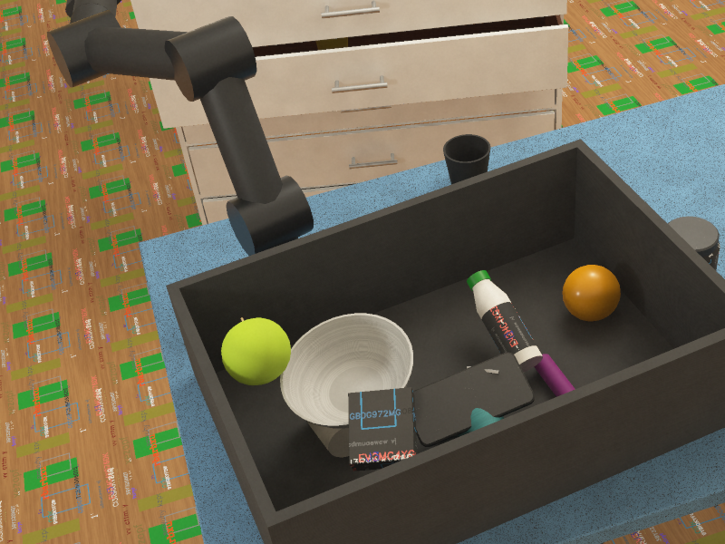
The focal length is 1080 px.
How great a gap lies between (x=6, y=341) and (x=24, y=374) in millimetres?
130

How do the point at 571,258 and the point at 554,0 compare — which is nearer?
the point at 571,258

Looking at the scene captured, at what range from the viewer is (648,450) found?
128.7 cm

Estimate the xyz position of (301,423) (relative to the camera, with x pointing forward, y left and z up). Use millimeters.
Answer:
(1397, 79, -196)

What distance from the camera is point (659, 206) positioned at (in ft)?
5.364

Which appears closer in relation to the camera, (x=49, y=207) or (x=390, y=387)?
(x=390, y=387)

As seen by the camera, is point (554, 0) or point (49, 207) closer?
point (554, 0)

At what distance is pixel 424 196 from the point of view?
4.736ft

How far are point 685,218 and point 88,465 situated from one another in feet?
4.417

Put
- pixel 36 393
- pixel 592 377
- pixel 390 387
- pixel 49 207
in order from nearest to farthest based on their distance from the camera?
pixel 390 387 → pixel 592 377 → pixel 36 393 → pixel 49 207

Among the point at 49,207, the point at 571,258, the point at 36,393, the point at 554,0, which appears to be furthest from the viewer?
the point at 49,207

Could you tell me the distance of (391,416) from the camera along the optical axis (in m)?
1.195

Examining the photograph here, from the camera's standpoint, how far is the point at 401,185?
1.739 meters

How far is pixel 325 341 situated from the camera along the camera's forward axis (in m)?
1.348

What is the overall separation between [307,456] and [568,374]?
0.354m

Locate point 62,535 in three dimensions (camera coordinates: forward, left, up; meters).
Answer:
(2.092, 0.580, -0.508)

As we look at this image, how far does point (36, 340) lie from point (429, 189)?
3.900ft

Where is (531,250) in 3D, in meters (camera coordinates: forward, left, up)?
(1.579, -0.246, 0.031)

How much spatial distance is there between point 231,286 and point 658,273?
0.549 m

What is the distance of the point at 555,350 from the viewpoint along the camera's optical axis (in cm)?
144.2

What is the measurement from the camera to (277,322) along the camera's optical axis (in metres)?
1.466

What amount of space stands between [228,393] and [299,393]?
0.568ft

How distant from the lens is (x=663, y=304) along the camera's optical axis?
4.613 ft
